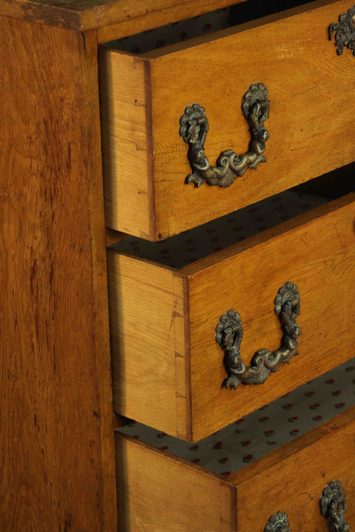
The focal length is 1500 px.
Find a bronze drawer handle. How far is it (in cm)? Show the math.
Pixel: (262, 356)
Opposite edges: (225, 386), (299, 298)
Size in the image = sqrt((299 - 225)**2 + (386 - 298)**2) = 115 px
Actual size ~ 12.6 cm
Depth = focal length * actual size / size in the image = 1500 * 12.6 / 115 = 164.3 cm
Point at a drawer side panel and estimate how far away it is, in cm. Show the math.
Pixel: (126, 143)
Opposite edges: (120, 52), (134, 234)
Size in the image = sqrt((134 - 120)**2 + (234 - 52)**2) = 183 px
Actual size ~ 18.2 cm
Depth = focal length * actual size / size in the image = 1500 * 18.2 / 183 = 149.2 cm
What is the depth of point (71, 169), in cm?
153.1
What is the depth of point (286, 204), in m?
1.957
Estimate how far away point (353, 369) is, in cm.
201.4
